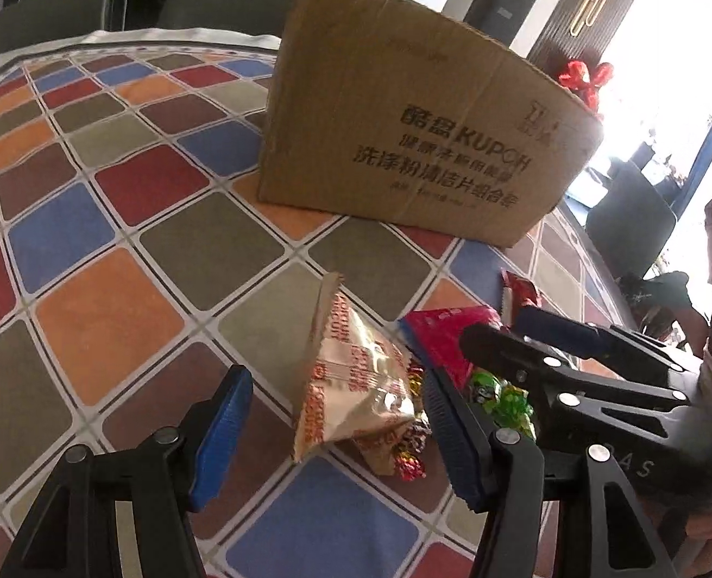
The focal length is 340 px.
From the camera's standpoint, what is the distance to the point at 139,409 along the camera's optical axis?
0.382 feet

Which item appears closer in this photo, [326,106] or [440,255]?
[326,106]

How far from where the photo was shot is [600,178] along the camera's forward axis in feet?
8.315

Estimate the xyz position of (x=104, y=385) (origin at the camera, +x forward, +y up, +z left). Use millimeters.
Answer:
(114, -44, 112)

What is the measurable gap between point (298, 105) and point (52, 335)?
17.3cm

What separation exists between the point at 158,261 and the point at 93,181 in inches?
3.77

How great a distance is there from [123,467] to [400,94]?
0.624 feet

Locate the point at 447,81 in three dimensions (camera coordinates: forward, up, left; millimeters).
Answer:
(147, 109, -50)

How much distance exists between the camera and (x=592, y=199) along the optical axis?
2572 mm

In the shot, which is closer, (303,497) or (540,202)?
(303,497)

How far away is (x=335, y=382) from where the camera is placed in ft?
0.364

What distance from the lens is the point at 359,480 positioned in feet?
0.443

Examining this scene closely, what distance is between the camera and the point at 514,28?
190.8 cm

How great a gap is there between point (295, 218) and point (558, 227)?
1.156ft

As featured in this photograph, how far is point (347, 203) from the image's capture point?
0.717 feet

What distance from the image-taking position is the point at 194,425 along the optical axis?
7.5 centimetres

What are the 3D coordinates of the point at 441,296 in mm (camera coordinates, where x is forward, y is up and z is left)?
(221, -5, -58)

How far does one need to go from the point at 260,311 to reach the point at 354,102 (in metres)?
0.120

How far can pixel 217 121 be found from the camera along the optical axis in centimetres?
25.3

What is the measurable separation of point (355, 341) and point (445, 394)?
0.038m

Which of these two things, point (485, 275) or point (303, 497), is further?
point (485, 275)

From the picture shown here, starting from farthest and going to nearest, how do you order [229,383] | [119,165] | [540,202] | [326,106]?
[540,202]
[119,165]
[326,106]
[229,383]

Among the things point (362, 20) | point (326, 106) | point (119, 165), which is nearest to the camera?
point (362, 20)
